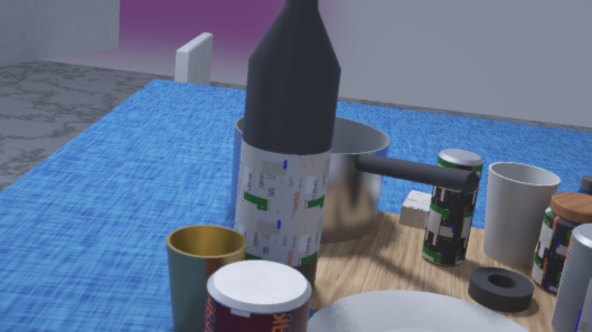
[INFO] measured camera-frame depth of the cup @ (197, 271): 583 mm
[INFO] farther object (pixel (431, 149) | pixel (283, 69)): pixel (431, 149)
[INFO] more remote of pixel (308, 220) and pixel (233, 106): pixel (233, 106)
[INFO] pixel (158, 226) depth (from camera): 842 mm
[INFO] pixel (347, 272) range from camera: 767 mm
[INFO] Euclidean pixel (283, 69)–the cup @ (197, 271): 190 mm
